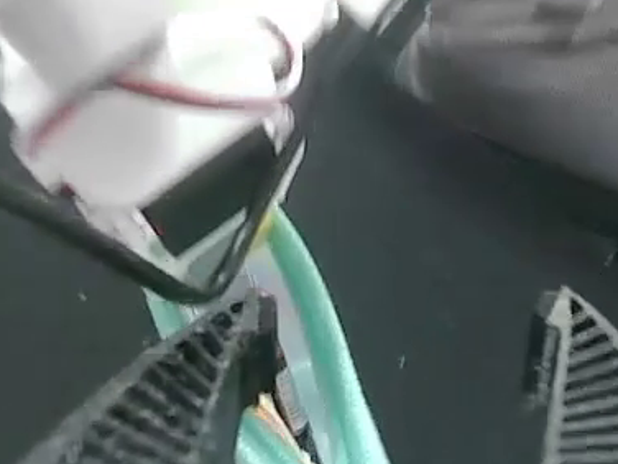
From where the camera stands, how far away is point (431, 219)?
49.7 cm

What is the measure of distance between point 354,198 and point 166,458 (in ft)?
1.34

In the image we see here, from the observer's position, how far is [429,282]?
1.511 ft

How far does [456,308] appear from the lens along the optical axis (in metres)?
0.45

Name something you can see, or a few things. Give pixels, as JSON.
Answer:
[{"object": "green zip band", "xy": [326, 362]}]

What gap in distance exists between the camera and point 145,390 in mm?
104

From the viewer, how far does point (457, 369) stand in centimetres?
42.2

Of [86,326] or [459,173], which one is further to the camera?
[459,173]

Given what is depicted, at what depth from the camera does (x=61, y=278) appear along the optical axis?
40.7 cm

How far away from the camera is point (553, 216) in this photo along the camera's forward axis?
0.53m

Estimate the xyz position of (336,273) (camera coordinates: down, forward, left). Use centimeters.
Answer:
(2.5, 45.2, -1.6)

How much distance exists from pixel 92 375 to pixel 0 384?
41 mm

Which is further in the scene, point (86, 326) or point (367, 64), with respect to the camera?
point (367, 64)

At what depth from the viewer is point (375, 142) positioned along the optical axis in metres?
0.54

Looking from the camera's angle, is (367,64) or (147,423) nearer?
(147,423)

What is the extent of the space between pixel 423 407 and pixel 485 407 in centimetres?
3.7

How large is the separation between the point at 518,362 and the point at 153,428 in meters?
0.37

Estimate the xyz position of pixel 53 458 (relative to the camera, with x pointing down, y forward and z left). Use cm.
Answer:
(2.7, 9.2, 3.0)
